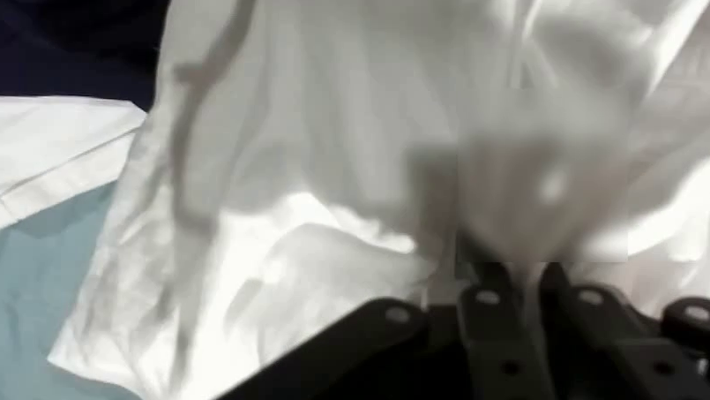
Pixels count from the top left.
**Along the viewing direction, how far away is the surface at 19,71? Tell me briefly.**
From the viewpoint of this photo, the surface at 19,71 is 19.9 inches away.

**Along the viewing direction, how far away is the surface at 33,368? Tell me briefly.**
From the viewpoint of this photo, the surface at 33,368 is 29.7 inches away.

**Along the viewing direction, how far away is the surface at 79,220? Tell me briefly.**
From the viewpoint of this photo, the surface at 79,220 is 25.8 inches away.

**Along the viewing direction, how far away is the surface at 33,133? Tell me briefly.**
From the viewpoint of this photo, the surface at 33,133 is 23.1 inches away.

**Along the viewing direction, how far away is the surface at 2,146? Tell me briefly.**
From the viewpoint of this photo, the surface at 2,146 is 23.2 inches away.

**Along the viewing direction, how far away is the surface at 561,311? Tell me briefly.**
From the viewpoint of this photo, the surface at 561,311 is 4.9 inches away.

